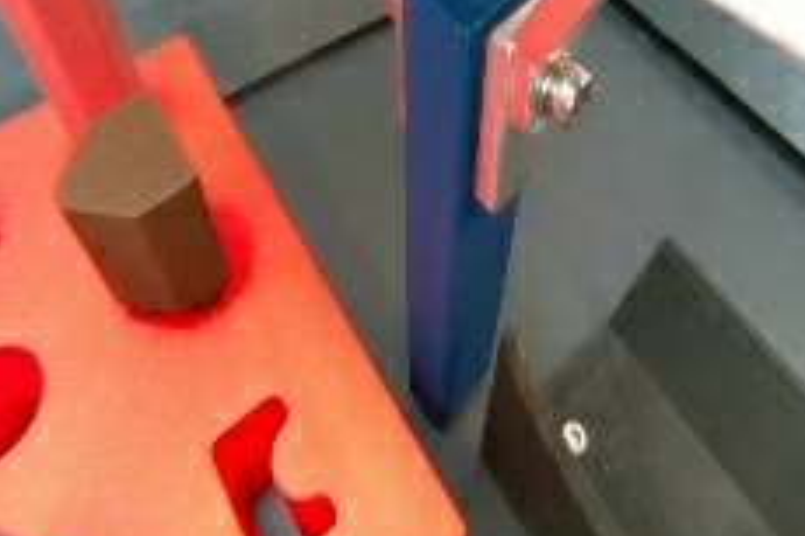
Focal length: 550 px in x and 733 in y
1. Could you tell me the width of the dark brown hexagonal block seen at x=131, y=194? Use millimetres.
About 39 mm.
2. What is the distance between the camera and the dark brown hexagonal block seen at x=131, y=194? Use millimetres.
Depth: 164 mm.
